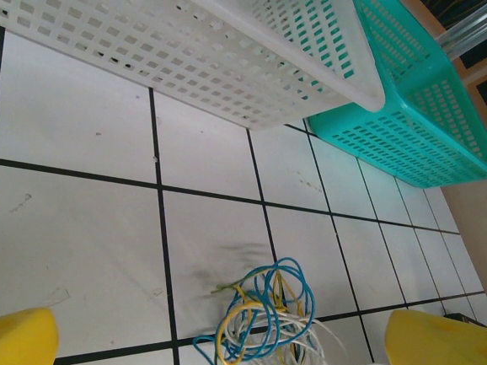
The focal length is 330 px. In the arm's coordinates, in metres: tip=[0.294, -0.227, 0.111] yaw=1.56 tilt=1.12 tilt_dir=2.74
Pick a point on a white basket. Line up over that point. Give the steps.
White basket: pixel (263, 63)
Where the gripper would land: (92, 354)
Offset right in the picture ≈ 0.046 m
Offset up in the picture ≈ 0.162 m
Picture right, in the arm's axes = (cos(yaw), sin(yaw)) = (cos(1.56), sin(1.56)) = (0.011, 1.000)
Picture up, in the arm's axes = (-sin(yaw), cos(yaw)) = (-1.000, 0.011)
Move = offset right × picture right + offset up × picture up = 0.046 × (0.011, 1.000) + 0.162 × (-1.000, 0.011) = (-0.161, 0.048) m
Goal = tip + move = (0.294, -0.227) + (-0.161, 0.048) = (0.133, -0.179) m
Length of the move = √((-0.161)² + 0.048²) = 0.168 m
Lined up already (within 0.02 m)? 0.168 ≥ 0.02, so no
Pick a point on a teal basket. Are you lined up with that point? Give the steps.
Teal basket: pixel (425, 138)
Where the gripper would land: (92, 354)
Offset right in the picture ≈ 0.295 m
Offset up in the picture ≈ 0.226 m
Picture right, in the arm's axes = (cos(yaw), sin(yaw)) = (cos(1.56), sin(1.56)) = (0.011, 1.000)
Picture up, in the arm's axes = (-sin(yaw), cos(yaw)) = (-1.000, 0.011)
Move = offset right × picture right + offset up × picture up = 0.295 × (0.011, 1.000) + 0.226 × (-1.000, 0.011) = (-0.223, 0.297) m
Goal = tip + move = (0.294, -0.227) + (-0.223, 0.297) = (0.071, 0.070) m
Length of the move = √((-0.223)² + 0.297²) = 0.371 m
Lined up (within 0.02 m)? 0.371 ≥ 0.02, so no
